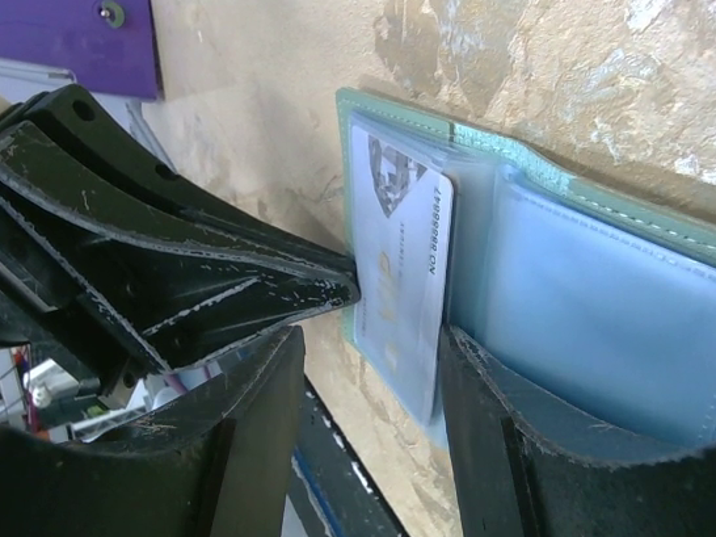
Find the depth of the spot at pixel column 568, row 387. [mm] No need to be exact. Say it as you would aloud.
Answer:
one hundred eleven millimetres
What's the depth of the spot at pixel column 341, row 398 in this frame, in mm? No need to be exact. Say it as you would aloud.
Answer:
two hundred forty-nine millimetres
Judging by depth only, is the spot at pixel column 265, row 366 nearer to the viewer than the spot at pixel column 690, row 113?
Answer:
no
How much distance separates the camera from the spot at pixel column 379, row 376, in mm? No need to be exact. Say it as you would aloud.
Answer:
two hundred ten millimetres
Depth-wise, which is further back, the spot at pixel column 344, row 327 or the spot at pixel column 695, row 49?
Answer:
the spot at pixel column 344, row 327
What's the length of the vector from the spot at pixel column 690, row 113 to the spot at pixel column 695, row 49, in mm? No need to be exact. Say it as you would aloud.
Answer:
ten millimetres
